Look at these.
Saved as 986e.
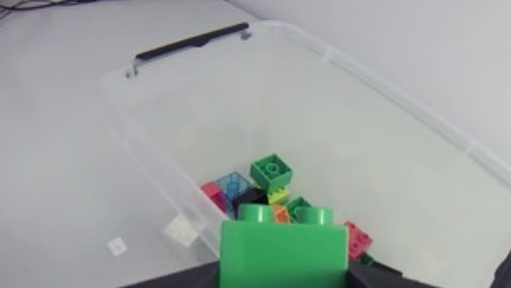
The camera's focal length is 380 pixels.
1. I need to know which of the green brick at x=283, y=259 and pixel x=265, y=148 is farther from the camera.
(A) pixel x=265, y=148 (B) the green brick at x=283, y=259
A
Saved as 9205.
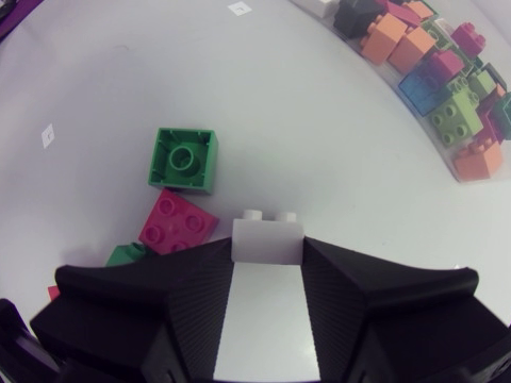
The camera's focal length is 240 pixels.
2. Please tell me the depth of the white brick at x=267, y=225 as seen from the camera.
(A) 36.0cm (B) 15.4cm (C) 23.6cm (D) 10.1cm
D
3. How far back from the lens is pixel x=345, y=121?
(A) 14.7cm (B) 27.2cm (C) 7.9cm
A
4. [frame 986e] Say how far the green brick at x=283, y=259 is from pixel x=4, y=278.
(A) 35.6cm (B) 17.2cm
A
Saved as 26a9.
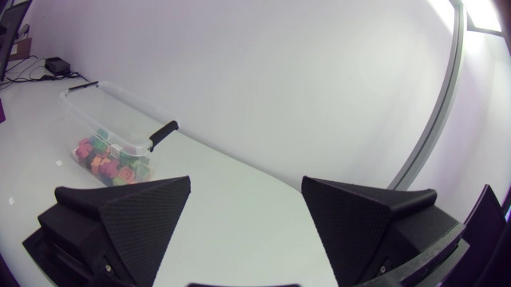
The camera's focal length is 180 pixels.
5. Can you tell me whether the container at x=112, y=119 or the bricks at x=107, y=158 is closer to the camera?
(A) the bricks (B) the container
A
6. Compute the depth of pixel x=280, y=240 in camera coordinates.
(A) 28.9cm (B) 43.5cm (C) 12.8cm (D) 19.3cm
B
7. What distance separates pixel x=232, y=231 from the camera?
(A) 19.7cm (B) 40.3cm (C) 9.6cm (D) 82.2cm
B
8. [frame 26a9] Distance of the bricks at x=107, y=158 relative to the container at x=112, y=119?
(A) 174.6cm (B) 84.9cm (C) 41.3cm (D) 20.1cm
D
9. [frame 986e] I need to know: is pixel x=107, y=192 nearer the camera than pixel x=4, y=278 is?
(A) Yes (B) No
B
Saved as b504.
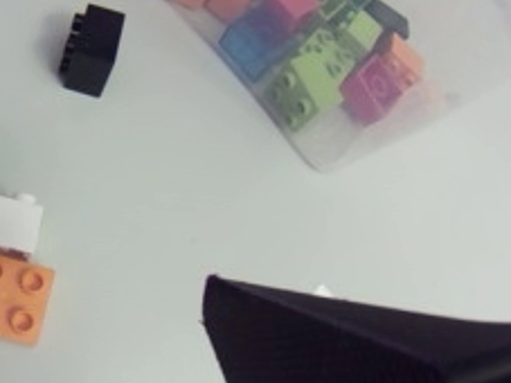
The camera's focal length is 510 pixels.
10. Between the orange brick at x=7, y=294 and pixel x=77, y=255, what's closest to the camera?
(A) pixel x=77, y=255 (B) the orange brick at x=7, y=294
B
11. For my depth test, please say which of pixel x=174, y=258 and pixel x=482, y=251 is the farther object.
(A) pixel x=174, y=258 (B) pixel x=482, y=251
B
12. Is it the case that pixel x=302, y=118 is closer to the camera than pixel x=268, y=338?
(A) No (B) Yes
A
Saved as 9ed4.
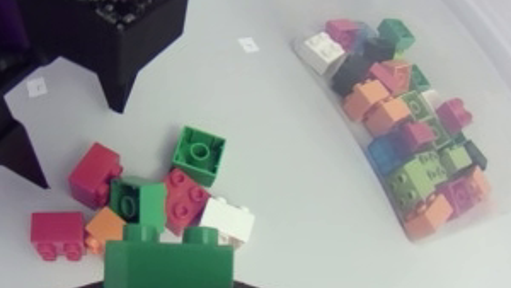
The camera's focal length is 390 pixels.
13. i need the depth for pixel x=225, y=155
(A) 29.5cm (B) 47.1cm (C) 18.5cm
A
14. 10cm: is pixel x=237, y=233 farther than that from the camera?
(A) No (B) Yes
B
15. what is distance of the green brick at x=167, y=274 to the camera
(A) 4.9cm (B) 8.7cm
B
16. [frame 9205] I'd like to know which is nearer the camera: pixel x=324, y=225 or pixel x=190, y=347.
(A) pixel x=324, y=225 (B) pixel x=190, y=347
B
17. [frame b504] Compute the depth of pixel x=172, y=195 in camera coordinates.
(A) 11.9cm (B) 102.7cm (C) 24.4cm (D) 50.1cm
C
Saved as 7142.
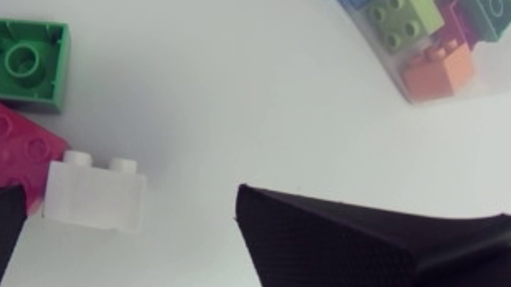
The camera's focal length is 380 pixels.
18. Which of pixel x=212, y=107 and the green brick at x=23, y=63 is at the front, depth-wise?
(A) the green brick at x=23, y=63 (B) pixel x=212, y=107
A
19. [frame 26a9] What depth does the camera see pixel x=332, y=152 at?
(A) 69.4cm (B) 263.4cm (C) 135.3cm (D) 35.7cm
A
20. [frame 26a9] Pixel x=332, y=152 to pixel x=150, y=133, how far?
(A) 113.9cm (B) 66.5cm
B
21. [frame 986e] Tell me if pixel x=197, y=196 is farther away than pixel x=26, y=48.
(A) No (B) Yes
A
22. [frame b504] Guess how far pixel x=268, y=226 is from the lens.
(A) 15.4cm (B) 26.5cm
B
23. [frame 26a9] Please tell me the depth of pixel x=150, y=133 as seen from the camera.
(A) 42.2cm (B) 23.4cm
A
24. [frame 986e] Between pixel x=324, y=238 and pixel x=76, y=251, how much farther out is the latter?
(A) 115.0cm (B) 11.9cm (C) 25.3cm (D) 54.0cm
C
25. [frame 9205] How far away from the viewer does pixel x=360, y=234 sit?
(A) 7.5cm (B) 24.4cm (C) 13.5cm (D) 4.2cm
C
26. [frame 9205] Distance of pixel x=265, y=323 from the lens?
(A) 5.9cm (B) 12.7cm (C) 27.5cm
B
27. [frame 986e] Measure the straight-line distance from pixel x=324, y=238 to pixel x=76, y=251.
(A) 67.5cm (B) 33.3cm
B
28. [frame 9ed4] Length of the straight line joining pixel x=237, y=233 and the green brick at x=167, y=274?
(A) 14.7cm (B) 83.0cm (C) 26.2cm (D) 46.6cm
A
